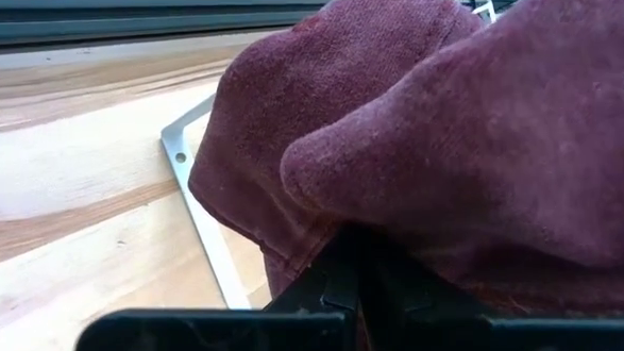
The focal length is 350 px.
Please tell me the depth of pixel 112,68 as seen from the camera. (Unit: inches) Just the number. 8.8
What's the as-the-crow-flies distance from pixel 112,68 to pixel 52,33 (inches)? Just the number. 1.3
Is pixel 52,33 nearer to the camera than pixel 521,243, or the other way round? pixel 521,243
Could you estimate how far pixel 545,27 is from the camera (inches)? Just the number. 2.9
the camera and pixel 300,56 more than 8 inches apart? No.
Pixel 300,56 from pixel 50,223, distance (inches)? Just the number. 7.0
